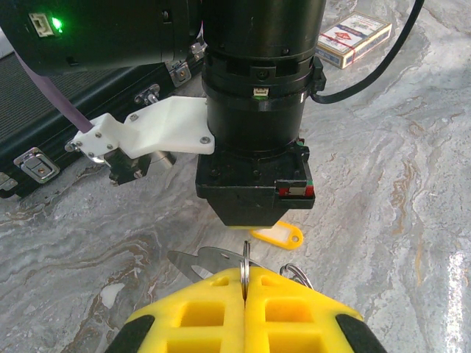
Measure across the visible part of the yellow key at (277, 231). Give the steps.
Real size ≈ 2.1 cm
Endpoints: (273, 244), (281, 221)
Size in pixels = √((281 − 273)² + (244 − 221)²) = 24 px
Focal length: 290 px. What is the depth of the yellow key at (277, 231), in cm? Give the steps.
Depth = focal length × real size / size in pixels = 290 × 2.1 / 24 = 25.4 cm
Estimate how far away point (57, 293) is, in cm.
25.5
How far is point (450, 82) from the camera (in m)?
0.31
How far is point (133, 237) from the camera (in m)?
0.27
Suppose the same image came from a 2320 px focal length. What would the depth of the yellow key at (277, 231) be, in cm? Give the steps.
Depth = focal length × real size / size in pixels = 2320 × 2.1 / 24 = 203.0 cm
